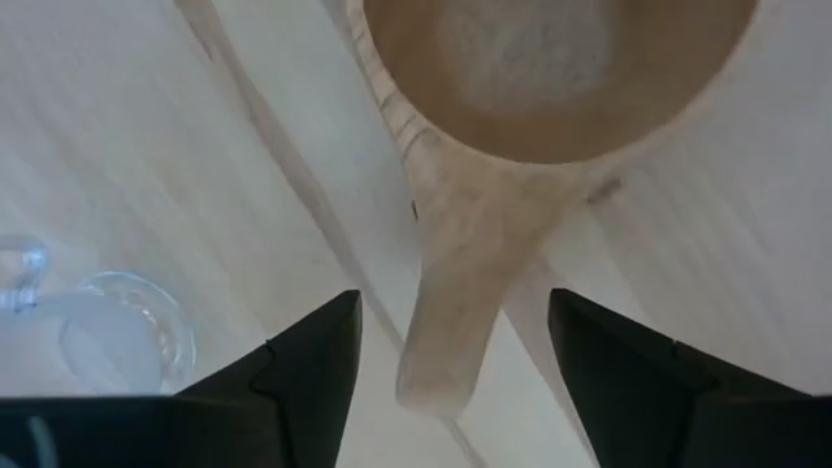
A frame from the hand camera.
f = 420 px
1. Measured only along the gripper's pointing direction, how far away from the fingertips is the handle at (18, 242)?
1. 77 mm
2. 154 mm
1
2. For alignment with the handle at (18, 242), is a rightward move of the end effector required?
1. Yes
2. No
2
